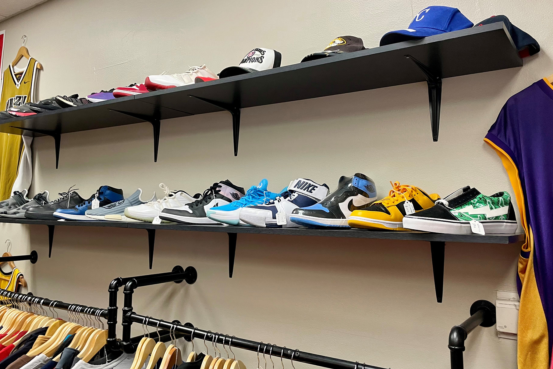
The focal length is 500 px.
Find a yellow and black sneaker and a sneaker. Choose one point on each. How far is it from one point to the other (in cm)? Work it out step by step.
Yellow and black sneaker: at (392, 209), depth ≈ 127.8 cm
Sneaker: at (466, 213), depth ≈ 124.5 cm
Offset across the image ≈ 17.7 cm
Depth offset = 127.8 − 124.5 = 3.3 cm
Distance = √(offset across the image² + depth offset²) = √(17.7² + 3.3²) = 18.0 cm
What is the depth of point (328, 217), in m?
1.356
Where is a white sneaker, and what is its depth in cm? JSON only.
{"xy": [160, 205], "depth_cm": 175.1}
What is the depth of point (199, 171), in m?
2.034
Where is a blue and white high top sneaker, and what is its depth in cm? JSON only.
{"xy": [285, 204], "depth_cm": 147.1}
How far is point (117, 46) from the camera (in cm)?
239.1
